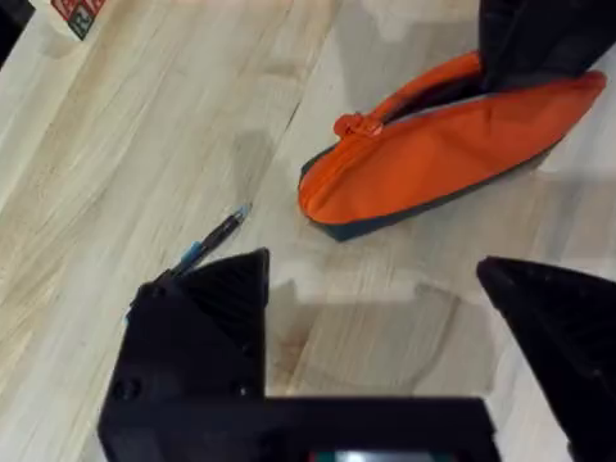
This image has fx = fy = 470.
> Find the depth of the bag at pixel [442, 153].
about 0.340 metres
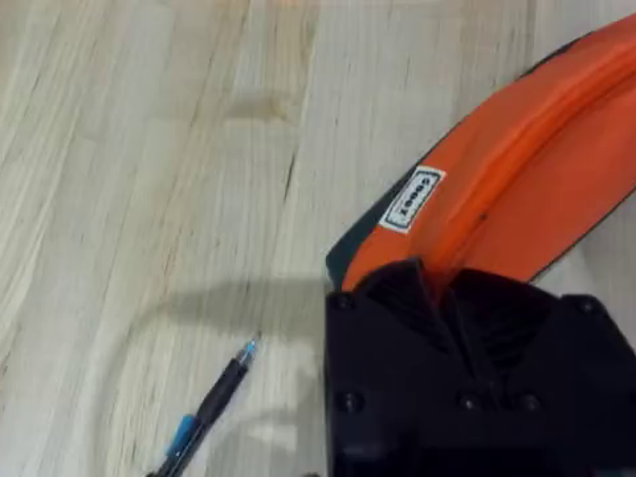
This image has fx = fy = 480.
> Find the depth of the pens at pixel [208, 411].
about 0.255 metres
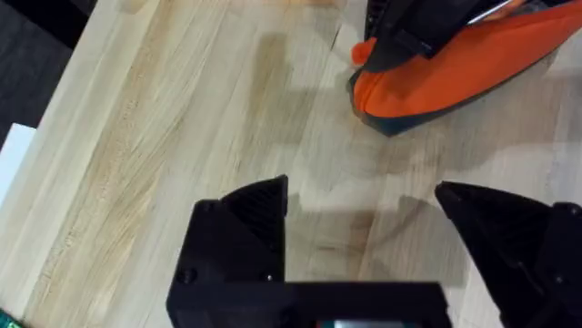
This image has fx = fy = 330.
> Find the depth of the spot at [555, 299].
about 0.119 metres
